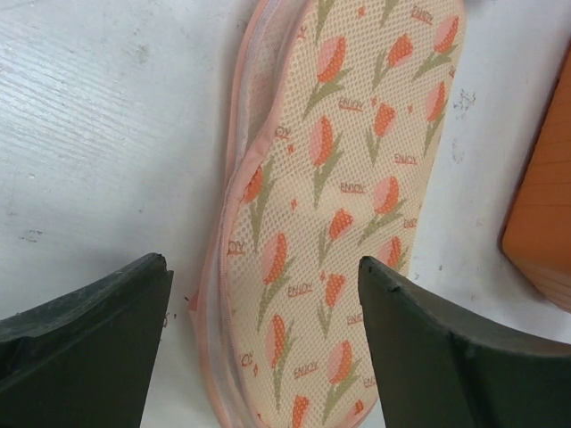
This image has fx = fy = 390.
Depth reading at the point at <164, 138>? A rough figure will do. Reply in plain English.
Answer:
From where the picture was taken, the point at <164, 138> is about 21 cm away.
Which of the point at <561, 178> and the point at <348, 79> is at the front, depth-wise? Reply in plain English.
Answer:
Between the point at <561, 178> and the point at <348, 79>, the one that comes first in depth is the point at <348, 79>.
By what amount is the point at <319, 208> deeper than the point at <17, 114>? A rough figure will do. Reply in plain English.
Answer:
The point at <319, 208> sits deeper in the scene than the point at <17, 114>, by 7 cm.
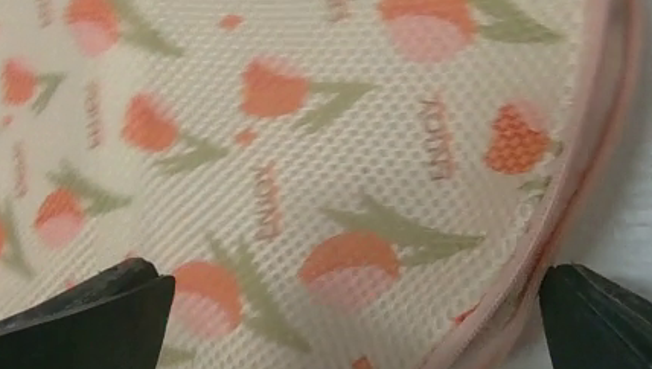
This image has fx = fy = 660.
Depth reading at the point at <169, 116>? A rough figure will do. Reply in plain English.
Answer:
From where the picture was taken, the point at <169, 116> is about 21 cm away.
Which of the point at <573, 284> and the point at <101, 9> is at the front, depth-wise? Reply in plain English.
Answer:
Between the point at <573, 284> and the point at <101, 9>, the one that comes first in depth is the point at <573, 284>.
By what amount is the point at <73, 31> deeper than the point at <412, 270>? A rough figure will do. Reply in plain English.
Answer:
The point at <73, 31> sits deeper in the scene than the point at <412, 270>, by 7 cm.
